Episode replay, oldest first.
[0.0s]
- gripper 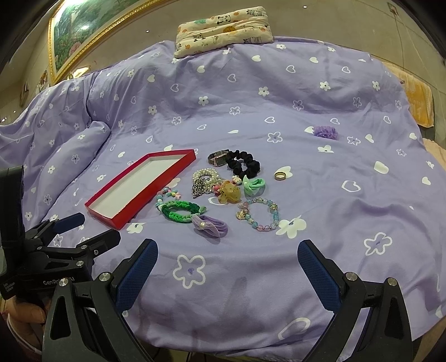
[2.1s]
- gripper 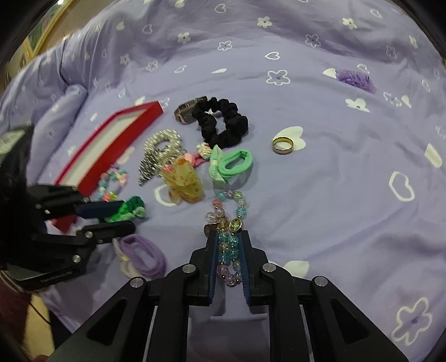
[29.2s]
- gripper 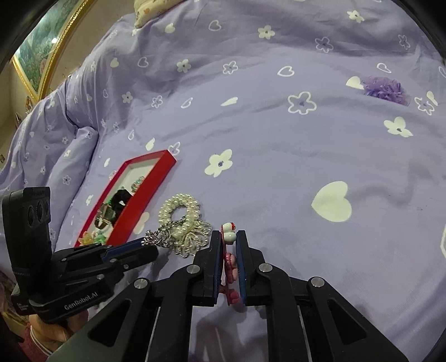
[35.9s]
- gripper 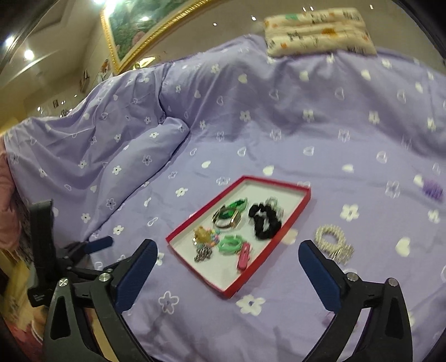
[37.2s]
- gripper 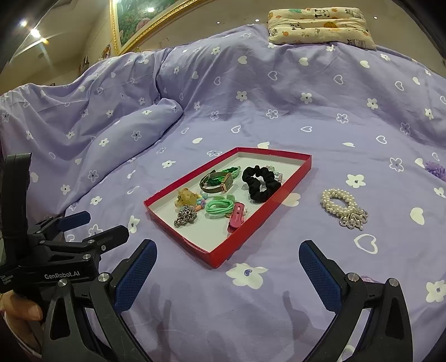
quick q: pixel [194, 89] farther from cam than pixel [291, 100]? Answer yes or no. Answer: Yes.
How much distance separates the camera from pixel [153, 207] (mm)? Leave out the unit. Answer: 321
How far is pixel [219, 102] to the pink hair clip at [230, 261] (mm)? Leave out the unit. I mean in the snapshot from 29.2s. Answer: 303
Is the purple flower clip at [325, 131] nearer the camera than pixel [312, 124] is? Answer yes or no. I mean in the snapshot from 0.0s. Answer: Yes.
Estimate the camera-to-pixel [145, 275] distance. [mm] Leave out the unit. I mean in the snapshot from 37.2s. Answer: 88
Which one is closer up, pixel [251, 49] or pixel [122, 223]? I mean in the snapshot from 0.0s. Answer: pixel [122, 223]
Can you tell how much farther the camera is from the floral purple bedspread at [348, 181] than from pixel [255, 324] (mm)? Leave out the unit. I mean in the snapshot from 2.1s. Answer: 46
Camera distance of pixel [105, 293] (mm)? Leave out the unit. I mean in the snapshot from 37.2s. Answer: 51
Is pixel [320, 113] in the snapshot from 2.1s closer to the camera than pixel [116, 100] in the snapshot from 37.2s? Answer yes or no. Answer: Yes.
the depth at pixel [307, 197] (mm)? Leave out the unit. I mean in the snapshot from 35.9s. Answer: 348
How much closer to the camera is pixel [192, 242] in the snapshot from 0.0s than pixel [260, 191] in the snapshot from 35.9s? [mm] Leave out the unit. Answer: 235
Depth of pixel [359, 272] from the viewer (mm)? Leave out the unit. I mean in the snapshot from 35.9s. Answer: 186
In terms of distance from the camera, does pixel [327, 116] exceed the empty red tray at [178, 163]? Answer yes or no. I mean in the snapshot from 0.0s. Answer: Yes.
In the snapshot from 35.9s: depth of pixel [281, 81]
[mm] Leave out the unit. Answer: 496
